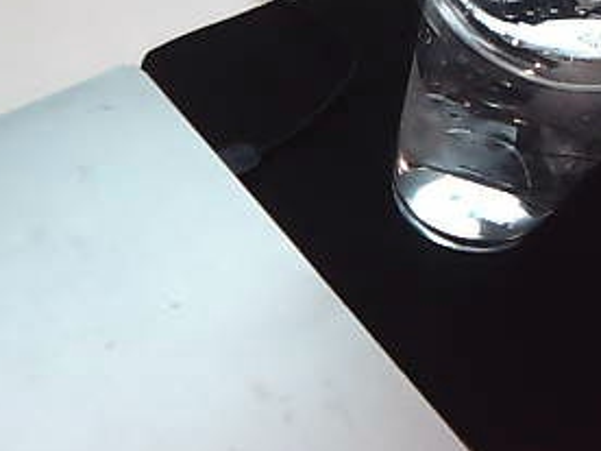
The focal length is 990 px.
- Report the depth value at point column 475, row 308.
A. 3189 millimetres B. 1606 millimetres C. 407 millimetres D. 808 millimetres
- C
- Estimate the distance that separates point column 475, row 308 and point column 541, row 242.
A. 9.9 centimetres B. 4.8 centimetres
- B
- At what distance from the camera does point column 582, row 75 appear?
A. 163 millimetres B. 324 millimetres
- B
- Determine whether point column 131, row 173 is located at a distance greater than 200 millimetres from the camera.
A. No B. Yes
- B
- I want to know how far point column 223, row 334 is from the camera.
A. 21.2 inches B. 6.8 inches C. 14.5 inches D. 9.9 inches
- C
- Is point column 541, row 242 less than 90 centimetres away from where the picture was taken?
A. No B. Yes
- B
